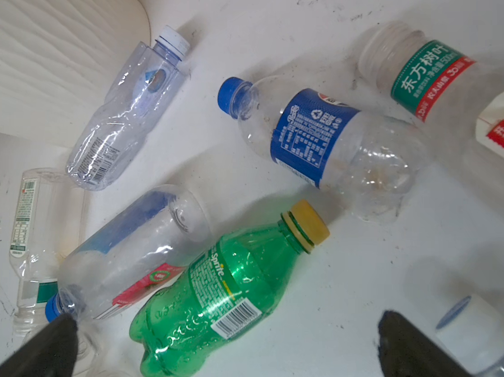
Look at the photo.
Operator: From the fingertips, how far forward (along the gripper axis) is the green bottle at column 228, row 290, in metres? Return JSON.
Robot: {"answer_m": 0.08}
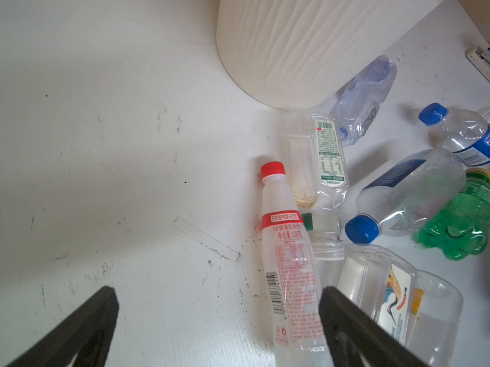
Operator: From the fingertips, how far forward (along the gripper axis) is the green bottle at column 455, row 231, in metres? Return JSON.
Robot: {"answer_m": 0.14}
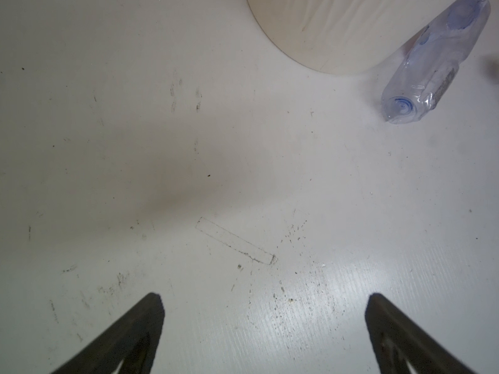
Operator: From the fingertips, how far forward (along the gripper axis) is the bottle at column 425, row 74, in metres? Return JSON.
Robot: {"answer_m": 0.18}
